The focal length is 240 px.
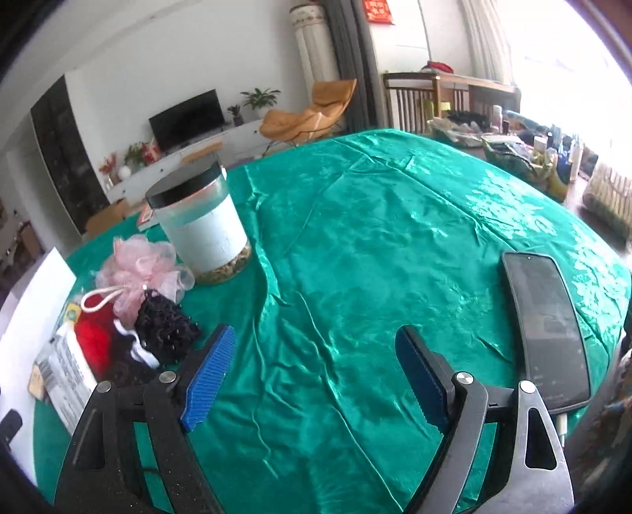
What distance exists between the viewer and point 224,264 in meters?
0.241

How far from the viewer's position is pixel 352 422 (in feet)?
0.412

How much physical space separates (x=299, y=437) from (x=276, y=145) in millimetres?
2460

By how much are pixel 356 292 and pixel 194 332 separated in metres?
0.147

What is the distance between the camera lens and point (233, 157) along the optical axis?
248.6cm

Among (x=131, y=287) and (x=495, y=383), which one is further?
(x=131, y=287)

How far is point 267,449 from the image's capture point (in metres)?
0.119

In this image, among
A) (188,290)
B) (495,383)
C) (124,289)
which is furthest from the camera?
(188,290)

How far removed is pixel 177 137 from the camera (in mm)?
2264

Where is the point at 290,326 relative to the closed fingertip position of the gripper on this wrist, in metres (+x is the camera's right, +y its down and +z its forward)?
(-0.019, 0.015, 0.061)

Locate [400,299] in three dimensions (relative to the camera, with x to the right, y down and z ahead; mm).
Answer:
(72, 31, 189)

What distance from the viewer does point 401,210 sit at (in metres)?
0.282

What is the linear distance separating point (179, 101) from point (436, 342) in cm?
311.3

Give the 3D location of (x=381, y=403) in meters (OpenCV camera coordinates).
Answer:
(0.043, 0.089, 0.131)

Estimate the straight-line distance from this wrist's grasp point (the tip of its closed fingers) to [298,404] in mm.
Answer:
59

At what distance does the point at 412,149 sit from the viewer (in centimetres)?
44.6

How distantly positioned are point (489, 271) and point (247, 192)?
0.387 meters

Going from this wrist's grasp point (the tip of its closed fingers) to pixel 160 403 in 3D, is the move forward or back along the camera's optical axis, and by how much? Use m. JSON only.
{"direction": "back", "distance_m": 0.075}

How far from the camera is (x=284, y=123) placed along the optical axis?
185.8cm

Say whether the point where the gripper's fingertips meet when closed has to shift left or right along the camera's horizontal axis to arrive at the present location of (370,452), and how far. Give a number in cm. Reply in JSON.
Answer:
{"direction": "right", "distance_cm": 3.3}

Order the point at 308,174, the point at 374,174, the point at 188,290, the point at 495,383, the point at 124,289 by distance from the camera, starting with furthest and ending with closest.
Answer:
the point at 308,174 → the point at 374,174 → the point at 188,290 → the point at 124,289 → the point at 495,383

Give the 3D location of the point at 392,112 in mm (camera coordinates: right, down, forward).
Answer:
(763, -1436, 1945)

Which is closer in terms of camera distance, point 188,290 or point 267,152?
point 188,290

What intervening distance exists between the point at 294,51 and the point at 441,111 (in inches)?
71.98

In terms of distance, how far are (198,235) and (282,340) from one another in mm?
123

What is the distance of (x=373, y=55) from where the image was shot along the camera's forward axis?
5.339ft

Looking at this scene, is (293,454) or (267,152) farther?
(267,152)
